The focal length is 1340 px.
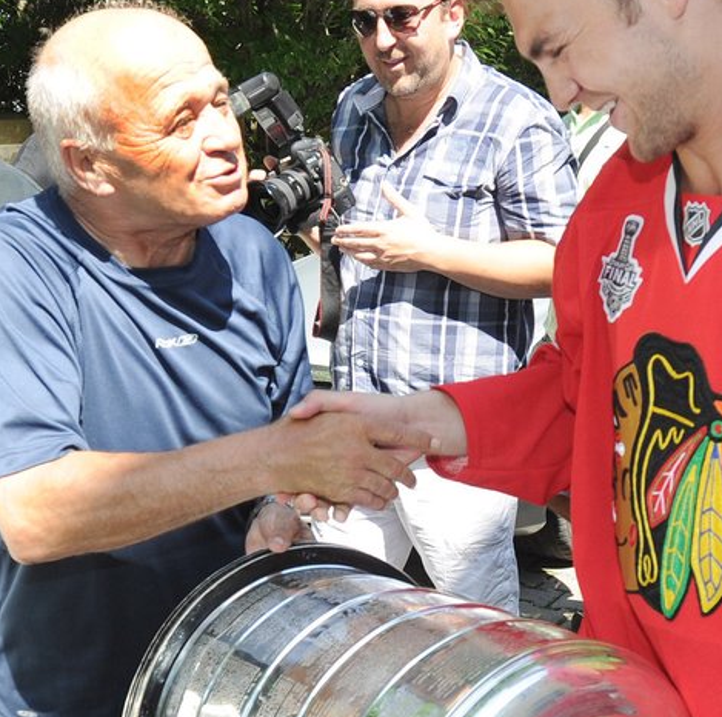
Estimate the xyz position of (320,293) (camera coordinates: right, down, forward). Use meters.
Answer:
(-0.11, -0.18, 3.79)

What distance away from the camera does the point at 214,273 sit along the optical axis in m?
2.19

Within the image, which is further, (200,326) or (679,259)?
(200,326)

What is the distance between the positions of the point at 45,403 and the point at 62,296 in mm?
187

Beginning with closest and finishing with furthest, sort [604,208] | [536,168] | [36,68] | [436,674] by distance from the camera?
[436,674] → [604,208] → [36,68] → [536,168]

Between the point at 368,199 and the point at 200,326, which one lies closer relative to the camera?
the point at 200,326

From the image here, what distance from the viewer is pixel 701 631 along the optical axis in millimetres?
1523

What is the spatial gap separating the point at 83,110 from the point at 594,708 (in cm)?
113

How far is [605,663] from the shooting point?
1430 mm

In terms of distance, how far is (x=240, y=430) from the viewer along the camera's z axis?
2129 mm

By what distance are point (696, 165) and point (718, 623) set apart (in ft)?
1.78

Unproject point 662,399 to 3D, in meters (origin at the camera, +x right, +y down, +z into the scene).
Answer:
(0.36, 0.05, 1.57)

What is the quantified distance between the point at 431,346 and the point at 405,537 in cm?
62

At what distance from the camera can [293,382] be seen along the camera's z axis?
91.5 inches

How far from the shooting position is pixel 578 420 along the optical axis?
1795 millimetres

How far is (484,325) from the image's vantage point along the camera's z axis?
3.49 metres

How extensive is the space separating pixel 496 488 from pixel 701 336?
1.91 ft

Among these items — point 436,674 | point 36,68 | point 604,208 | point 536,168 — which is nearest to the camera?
point 436,674

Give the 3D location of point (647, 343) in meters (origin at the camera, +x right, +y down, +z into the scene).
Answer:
(0.34, -0.02, 1.60)

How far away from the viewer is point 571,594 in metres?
5.13

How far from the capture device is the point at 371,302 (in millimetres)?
3591

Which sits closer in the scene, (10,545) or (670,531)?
(670,531)

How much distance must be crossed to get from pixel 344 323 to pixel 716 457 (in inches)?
88.5
